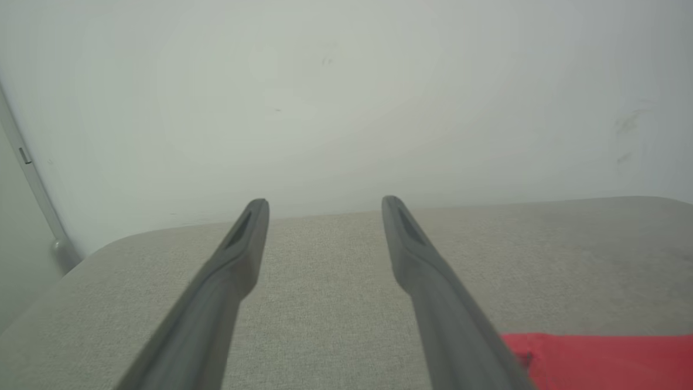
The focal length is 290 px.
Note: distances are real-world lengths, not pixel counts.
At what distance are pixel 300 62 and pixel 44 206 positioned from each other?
26.15 inches

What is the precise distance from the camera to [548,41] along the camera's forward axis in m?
0.58

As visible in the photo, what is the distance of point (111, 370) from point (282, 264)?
190 millimetres

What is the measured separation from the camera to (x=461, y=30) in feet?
1.83

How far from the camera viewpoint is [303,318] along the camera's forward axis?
28.9 cm

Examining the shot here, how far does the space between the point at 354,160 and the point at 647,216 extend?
52.8cm

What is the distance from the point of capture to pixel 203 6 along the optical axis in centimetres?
49.6

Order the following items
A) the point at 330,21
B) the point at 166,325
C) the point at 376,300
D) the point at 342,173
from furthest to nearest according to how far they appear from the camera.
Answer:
the point at 342,173
the point at 330,21
the point at 376,300
the point at 166,325

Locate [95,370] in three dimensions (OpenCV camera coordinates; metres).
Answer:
(-0.222, 0.157, 0.242)

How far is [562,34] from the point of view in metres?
0.58

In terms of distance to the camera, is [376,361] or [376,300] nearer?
[376,361]

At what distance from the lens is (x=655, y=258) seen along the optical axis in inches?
14.15

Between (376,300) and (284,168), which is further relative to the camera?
(284,168)

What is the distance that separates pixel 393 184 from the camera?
68.4cm

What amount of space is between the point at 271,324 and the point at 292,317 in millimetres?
21

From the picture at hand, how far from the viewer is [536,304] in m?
0.30

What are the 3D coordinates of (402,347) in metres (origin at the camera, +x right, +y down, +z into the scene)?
(0.050, 0.135, 0.259)

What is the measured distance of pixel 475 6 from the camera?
0.54 meters

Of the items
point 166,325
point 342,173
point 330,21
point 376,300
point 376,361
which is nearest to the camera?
point 166,325

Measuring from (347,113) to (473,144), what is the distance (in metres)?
0.30

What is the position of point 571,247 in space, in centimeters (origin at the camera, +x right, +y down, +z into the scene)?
(30.2, 7.0, 38.7)

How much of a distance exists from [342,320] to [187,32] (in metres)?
0.56

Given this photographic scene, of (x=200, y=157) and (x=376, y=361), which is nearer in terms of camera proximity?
(x=376, y=361)
